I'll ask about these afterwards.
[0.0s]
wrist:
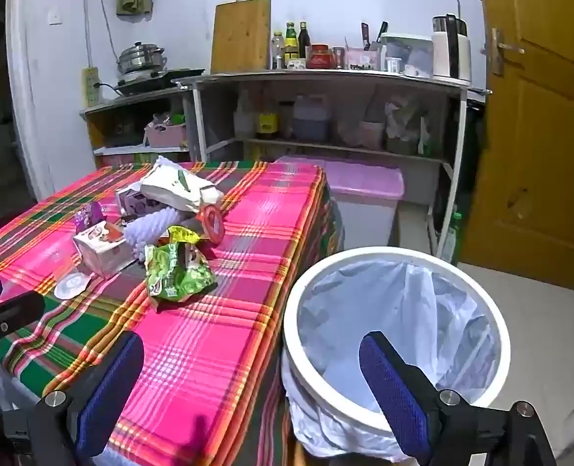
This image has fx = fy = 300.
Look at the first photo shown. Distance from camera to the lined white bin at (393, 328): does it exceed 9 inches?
Yep.
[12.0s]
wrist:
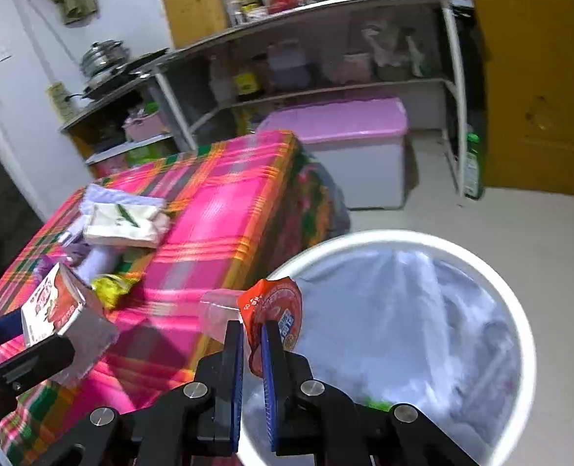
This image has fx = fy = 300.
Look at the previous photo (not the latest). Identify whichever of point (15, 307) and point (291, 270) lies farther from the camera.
Point (291, 270).
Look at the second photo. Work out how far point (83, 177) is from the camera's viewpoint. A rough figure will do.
53 inches.
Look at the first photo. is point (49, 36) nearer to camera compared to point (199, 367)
Nope.
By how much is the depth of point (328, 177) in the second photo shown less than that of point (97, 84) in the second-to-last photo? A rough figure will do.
27 inches.
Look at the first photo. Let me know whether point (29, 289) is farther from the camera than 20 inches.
Nope.
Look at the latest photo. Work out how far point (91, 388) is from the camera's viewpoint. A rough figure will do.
7 inches.
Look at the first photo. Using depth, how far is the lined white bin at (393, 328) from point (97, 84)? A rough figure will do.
69 inches.
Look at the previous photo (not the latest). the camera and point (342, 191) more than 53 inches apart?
Nope.
